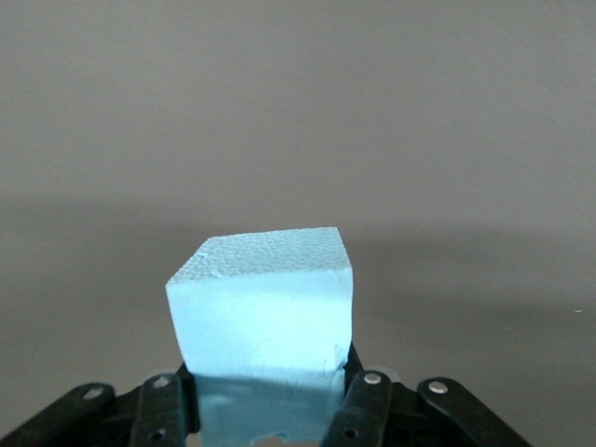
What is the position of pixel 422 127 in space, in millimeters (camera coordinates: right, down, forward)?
(94, -77, 277)

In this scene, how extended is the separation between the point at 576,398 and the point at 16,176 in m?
0.531

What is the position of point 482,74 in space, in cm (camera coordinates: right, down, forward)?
(13.5, -11.4, 26.6)

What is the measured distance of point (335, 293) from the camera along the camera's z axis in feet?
0.377

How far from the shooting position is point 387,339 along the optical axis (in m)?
0.322

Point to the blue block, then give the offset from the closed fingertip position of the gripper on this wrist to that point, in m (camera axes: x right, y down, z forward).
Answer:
(265,311), offset (-0.001, -0.035, -0.048)

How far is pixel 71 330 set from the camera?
33.3cm

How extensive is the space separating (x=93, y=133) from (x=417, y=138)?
25.8 cm

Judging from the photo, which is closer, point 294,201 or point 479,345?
point 294,201

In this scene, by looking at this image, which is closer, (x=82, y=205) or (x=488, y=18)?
(x=488, y=18)

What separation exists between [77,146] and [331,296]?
0.276 m

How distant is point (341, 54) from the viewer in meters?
0.267

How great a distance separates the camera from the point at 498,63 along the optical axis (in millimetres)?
264

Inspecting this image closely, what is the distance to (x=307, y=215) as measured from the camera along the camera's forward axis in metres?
0.297

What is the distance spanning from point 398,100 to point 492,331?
0.704 ft

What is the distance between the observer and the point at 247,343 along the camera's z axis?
120mm

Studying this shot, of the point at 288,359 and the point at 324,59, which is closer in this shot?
the point at 288,359

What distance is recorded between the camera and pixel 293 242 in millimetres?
143
